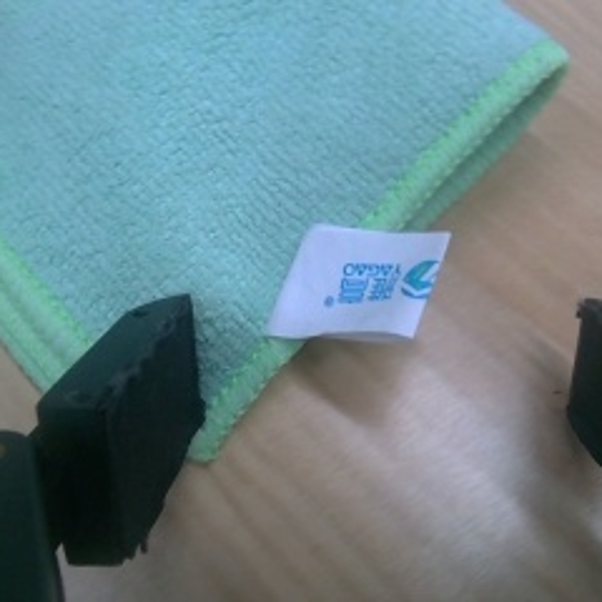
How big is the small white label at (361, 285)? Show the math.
Real size ≈ 2.3 cm
Edge pixels: (288, 280), (430, 290)
Size in pixels = √((430 - 288)² + (290 - 280)²) = 142 px
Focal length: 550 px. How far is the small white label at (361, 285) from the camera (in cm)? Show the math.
Depth = focal length × real size / size in pixels = 550 × 2.3 / 142 = 8.9 cm
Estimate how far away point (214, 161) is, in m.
0.101
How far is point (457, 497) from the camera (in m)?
0.098
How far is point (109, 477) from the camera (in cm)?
6.3
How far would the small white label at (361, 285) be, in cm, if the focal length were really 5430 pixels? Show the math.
Depth = focal length × real size / size in pixels = 5430 × 2.3 / 142 = 88.0 cm
